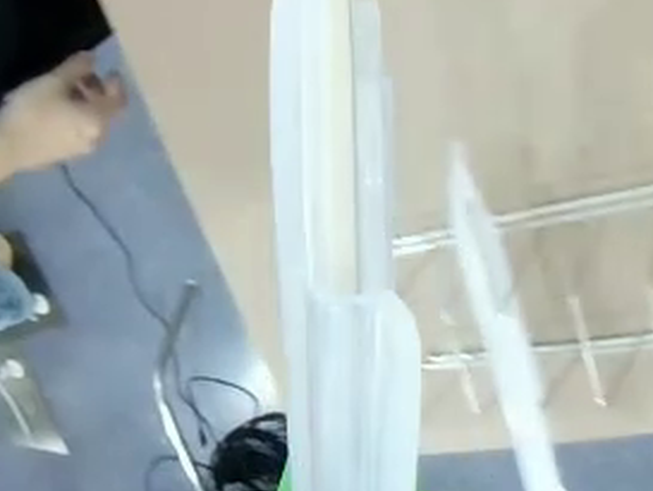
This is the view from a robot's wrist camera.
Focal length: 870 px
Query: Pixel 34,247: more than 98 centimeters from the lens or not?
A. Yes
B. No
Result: A
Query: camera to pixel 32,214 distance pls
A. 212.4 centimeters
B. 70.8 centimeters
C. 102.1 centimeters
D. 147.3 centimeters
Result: A
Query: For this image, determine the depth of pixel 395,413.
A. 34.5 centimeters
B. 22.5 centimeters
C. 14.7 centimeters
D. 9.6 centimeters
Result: D
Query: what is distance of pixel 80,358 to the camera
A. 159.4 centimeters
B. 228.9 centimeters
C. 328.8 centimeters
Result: B
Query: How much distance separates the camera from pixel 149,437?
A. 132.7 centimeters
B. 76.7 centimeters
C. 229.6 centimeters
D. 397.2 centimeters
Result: C
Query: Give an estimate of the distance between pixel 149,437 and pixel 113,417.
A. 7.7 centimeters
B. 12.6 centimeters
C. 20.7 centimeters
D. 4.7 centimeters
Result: B
